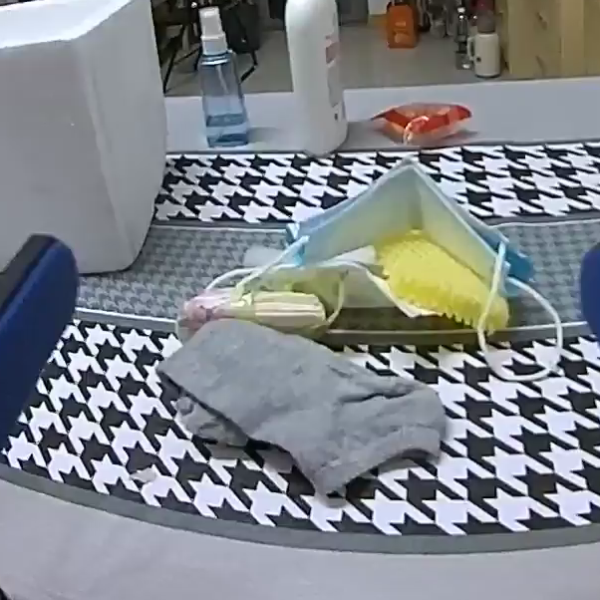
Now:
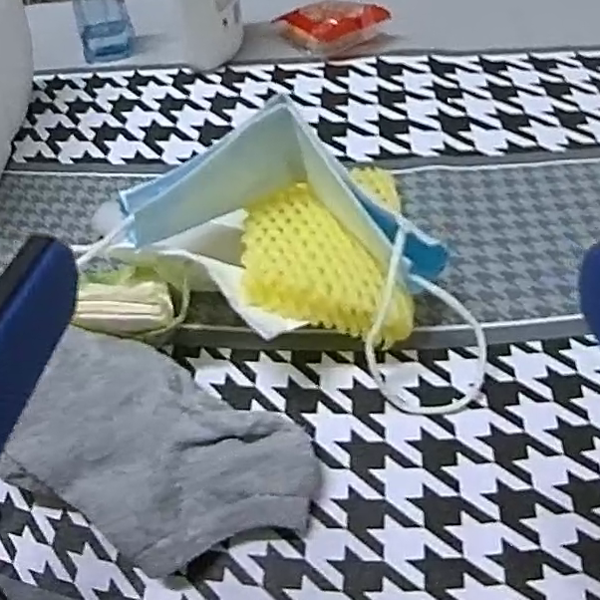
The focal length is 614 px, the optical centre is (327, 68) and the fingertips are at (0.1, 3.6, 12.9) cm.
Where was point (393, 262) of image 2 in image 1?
[497, 269]
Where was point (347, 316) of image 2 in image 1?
[463, 308]
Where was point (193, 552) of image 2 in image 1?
[352, 474]
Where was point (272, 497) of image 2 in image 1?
[416, 428]
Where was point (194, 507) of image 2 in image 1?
[353, 444]
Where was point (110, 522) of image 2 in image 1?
[296, 446]
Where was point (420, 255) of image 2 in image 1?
[516, 263]
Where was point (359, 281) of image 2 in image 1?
[471, 285]
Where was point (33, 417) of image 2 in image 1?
[227, 377]
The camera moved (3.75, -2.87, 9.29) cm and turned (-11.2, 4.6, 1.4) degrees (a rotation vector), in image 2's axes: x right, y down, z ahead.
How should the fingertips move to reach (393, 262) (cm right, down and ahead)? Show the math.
Match in image 1: (497, 269)
Lens distortion: large, but it mostly cancels out here
Corrected for the turn = (497, 269) rotated by (11.2, -4.6, -1.4) degrees = (442, 137)
Shift in y = 137 - 262 = -125 px
Pixels from centre = 137 - 68 = 69 px
Depth = (focal length × move down - pixels from centre × move ahead) / shift = (614 × (-2.87) - 69 × 9.29) / (-125) = (-1762.18 - 641.01) / (-125) = -2403.19 / (-125) = 19.2 cm
Right of the camera ≈ 2.2 cm
Down from the camera ≈ 6.3 cm
Offset = (right, down, depth) - fingertips = (2.2, 6.3, 19.2) - (0.1, 3.6, 12.9) = (2.1, 2.7, 6.3) cm
Between the fingers? no
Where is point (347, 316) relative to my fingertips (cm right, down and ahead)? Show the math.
Match in image 1: (463, 308)
Lens distortion: large, but it mostly cancels out here
Corrected for the turn = (463, 308) rotated by (11.2, -4.6, -1.4) degrees = (410, 173)
Shift in y = 173 - 316 = -143 px
Pixels from centre = 173 - 68 = 105 px
Depth = (focal length × move down - pixels from centre × move ahead) / shift = (614 × (-2.87) - 105 × 9.29) / (-143) = (-1762.18 - 975.45) / (-143) = -2737.63 / (-143) = 19.1 cm
Right of the camera ≈ 0.7 cm
Down from the camera ≈ 8.3 cm
Offset = (right, down, depth) - fingertips = (0.7, 8.3, 19.1) - (0.1, 3.6, 12.9) = (0.6, 4.7, 6.2) cm
Between the fingers? no
